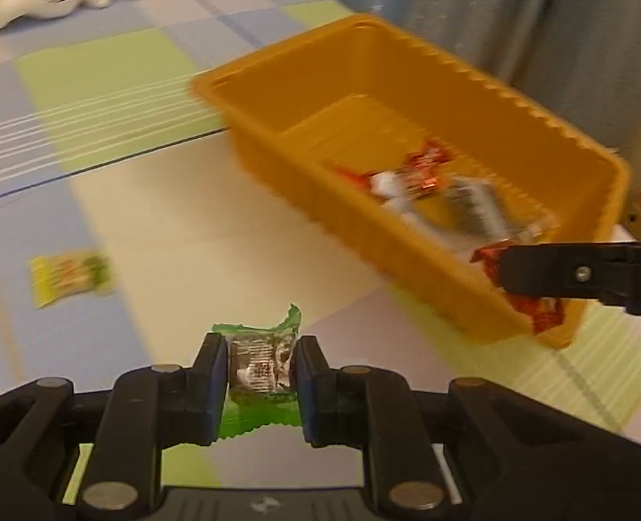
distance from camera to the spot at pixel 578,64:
112cm
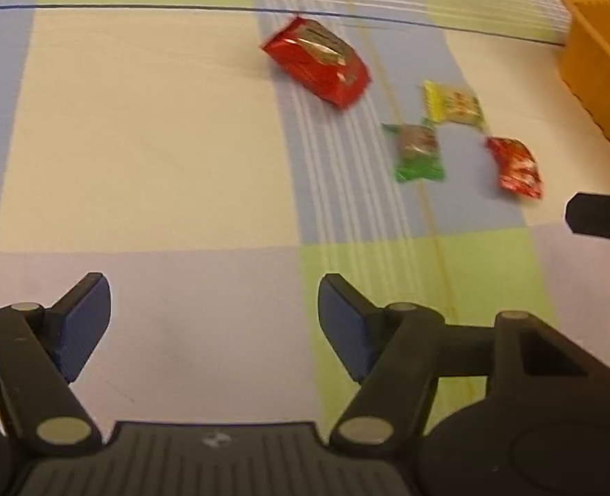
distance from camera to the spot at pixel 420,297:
26cm
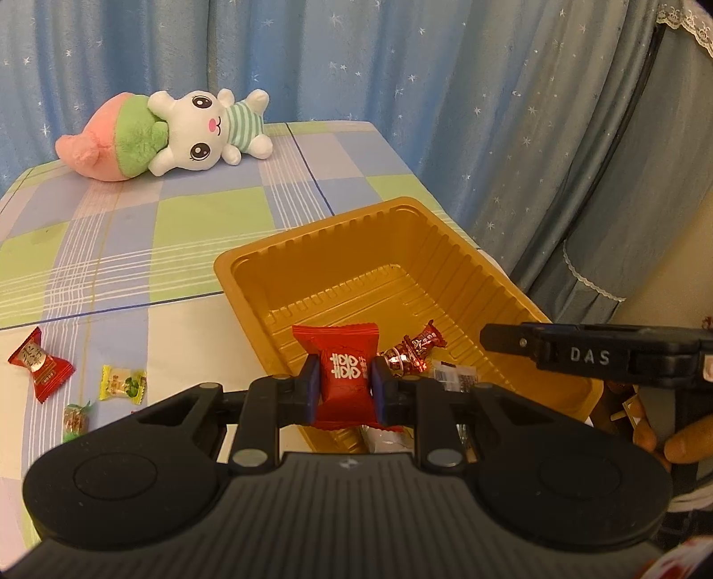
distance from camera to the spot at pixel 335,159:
50cm
